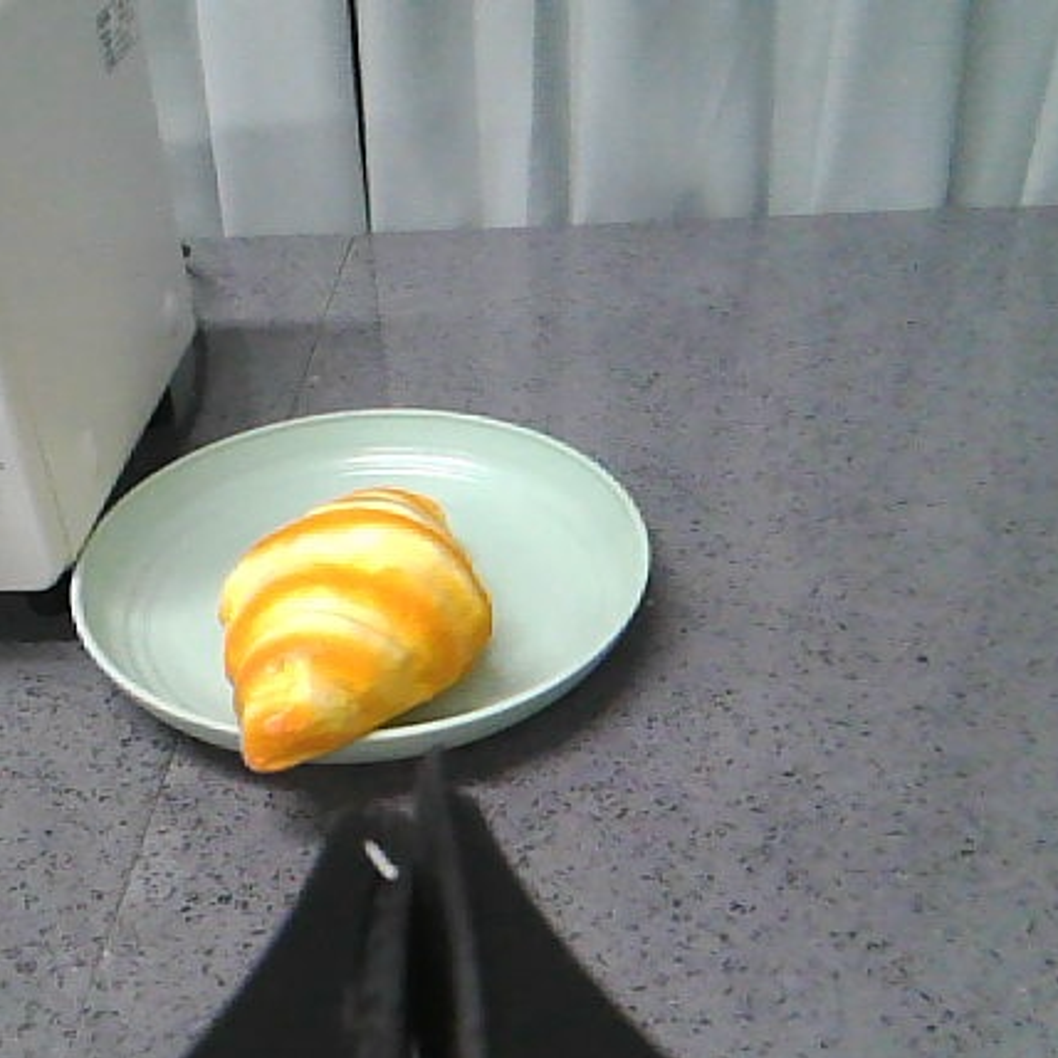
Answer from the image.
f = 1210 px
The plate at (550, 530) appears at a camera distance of 0.45 metres.
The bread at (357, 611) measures 0.08 metres across.
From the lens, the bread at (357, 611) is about 0.34 metres away.
